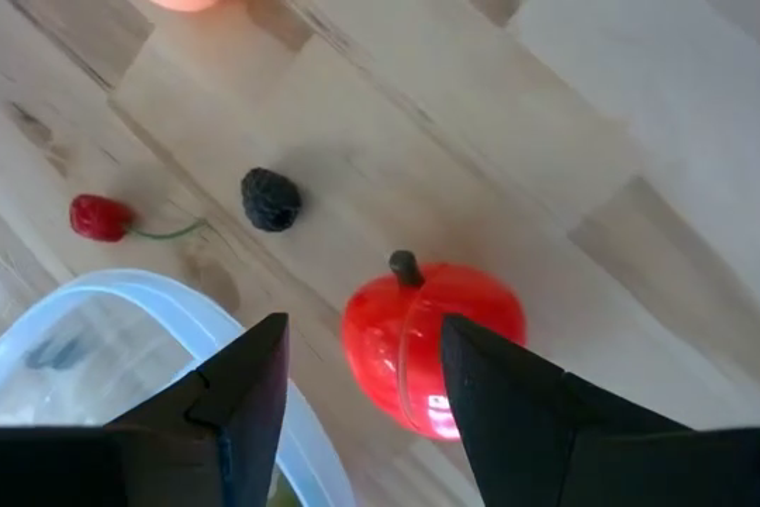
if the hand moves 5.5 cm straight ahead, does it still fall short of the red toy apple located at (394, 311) No.
